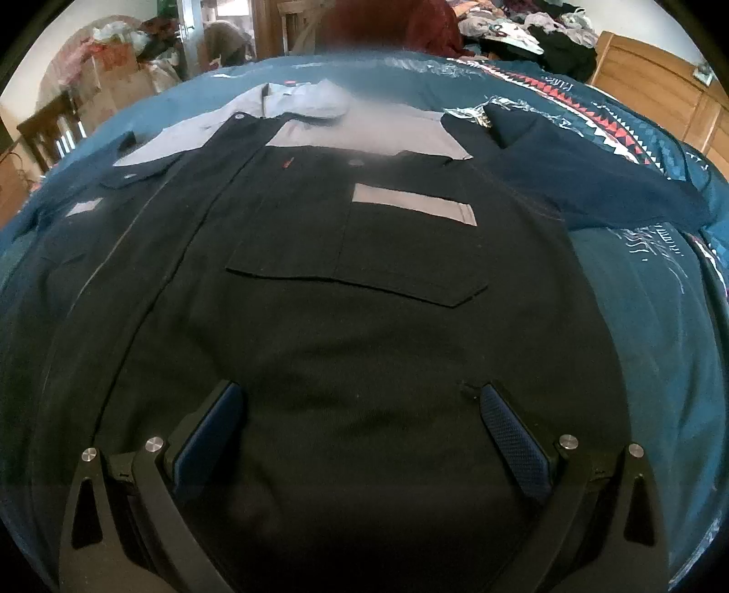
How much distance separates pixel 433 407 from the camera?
9.6 cm

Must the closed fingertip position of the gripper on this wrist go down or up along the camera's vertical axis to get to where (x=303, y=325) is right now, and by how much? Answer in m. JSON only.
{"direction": "up", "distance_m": 0.028}

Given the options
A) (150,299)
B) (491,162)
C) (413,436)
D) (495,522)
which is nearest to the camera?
(495,522)

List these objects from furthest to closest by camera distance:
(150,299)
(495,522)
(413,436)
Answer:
(150,299), (413,436), (495,522)

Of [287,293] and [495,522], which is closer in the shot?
[495,522]

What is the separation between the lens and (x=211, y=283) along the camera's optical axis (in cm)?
12.3

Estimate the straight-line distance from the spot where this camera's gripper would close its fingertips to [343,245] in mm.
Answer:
67

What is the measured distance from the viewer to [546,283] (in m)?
0.12

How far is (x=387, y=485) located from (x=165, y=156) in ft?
1.14

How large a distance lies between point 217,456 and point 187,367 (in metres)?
0.04

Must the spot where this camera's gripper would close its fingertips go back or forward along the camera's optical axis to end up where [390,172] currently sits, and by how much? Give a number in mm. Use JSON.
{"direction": "forward", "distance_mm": 52}

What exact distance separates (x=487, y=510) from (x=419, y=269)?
104 mm

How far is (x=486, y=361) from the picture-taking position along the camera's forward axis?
104 mm

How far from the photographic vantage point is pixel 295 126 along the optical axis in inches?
9.67

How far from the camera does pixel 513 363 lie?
10.3 centimetres

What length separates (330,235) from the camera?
0.14m

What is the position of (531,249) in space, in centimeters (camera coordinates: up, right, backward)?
(3.2, 9.7, -13.8)

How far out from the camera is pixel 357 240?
0.450ft

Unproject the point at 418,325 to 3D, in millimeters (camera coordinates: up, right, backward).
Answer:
(-8, 23, -113)

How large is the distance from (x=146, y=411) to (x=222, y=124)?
320mm

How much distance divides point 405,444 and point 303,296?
72 mm

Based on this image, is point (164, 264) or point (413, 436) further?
point (164, 264)

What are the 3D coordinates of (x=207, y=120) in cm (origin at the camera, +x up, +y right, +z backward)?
(24.5, -20.5, -27.3)

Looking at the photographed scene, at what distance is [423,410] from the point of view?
0.10 metres

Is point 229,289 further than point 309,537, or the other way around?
point 229,289

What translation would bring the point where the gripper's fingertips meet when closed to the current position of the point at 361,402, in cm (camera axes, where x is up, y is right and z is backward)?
(0.2, -0.1, 3.3)

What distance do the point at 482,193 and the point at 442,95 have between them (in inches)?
11.61
